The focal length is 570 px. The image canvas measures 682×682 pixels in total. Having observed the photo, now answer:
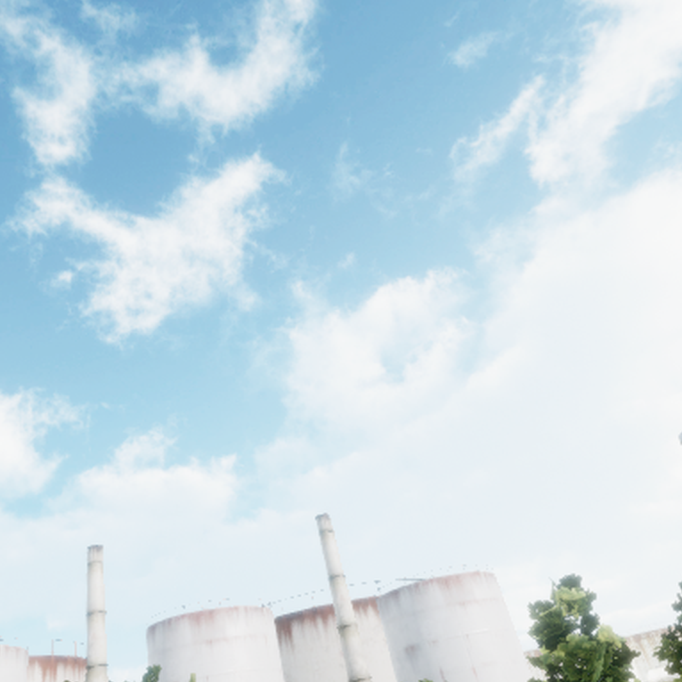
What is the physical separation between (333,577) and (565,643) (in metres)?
32.8

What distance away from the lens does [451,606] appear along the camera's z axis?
184 ft

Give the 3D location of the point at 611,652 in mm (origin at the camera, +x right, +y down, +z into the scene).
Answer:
(11609, 13888, 25777)

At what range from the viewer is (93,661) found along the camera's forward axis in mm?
46326

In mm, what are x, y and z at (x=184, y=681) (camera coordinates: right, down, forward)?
(-14169, 30705, 46511)

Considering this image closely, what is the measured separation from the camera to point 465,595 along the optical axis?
56.8m

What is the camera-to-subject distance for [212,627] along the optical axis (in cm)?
4917

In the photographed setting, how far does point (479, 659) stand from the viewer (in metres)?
53.2

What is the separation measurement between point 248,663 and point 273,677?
322 centimetres

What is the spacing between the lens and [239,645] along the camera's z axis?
49.1 meters

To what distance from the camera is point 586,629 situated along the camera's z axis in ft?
90.4

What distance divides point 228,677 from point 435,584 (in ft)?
73.4

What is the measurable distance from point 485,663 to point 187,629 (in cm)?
2809

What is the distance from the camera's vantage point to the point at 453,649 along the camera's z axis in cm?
5370

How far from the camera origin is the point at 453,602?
184 ft

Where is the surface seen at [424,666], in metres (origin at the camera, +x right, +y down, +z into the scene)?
(7.74, 31.83, 53.81)

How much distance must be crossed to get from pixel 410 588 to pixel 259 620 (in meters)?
16.0

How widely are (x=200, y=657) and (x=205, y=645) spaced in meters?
1.14
